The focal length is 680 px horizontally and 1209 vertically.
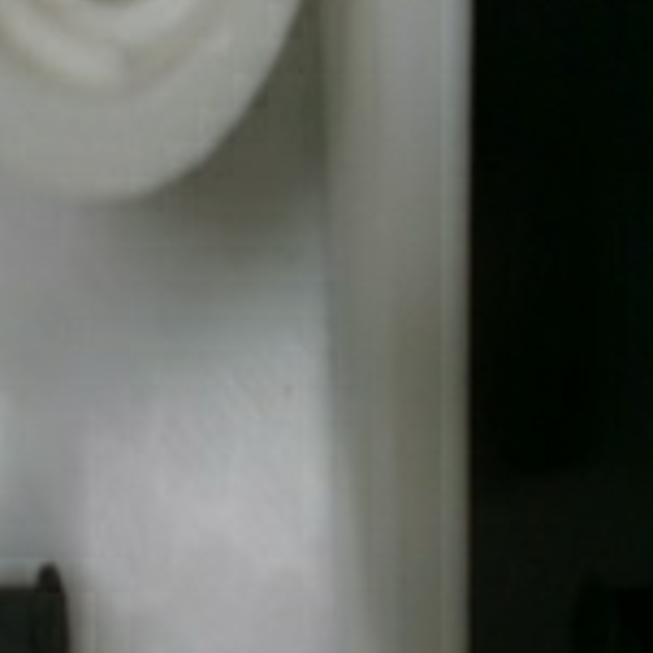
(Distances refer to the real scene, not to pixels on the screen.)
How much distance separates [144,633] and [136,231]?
0.097ft

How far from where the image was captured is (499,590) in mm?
89

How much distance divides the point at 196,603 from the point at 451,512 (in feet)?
0.11

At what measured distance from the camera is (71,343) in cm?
7.6

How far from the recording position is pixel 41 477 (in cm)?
7.8

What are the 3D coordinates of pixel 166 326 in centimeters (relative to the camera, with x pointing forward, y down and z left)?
(7.8, 0.0, 1.8)

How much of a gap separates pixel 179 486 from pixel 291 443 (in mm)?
14

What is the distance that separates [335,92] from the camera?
0.247 feet

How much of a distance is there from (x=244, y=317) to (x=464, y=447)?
2.8 cm

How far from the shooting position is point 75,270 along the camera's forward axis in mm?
74

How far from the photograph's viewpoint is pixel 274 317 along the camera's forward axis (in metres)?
0.08

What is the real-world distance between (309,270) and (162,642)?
0.108 feet

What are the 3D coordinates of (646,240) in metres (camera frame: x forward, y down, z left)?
(0.083, -0.006, -0.037)

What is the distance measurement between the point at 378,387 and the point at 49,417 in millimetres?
38

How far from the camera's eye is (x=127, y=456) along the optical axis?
0.08 m

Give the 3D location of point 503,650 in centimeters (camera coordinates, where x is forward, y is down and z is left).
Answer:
(9.1, 2.3, -2.3)

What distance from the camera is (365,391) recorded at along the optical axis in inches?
3.11

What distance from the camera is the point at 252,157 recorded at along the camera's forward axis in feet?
0.25
